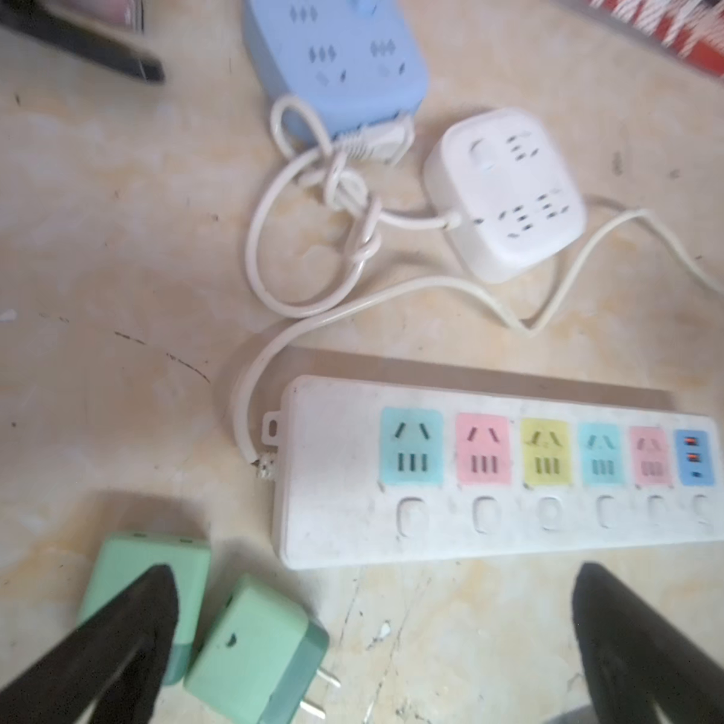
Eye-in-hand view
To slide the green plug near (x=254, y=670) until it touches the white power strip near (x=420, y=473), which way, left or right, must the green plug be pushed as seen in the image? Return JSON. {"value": "right"}
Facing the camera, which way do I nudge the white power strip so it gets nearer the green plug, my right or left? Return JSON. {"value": "right"}
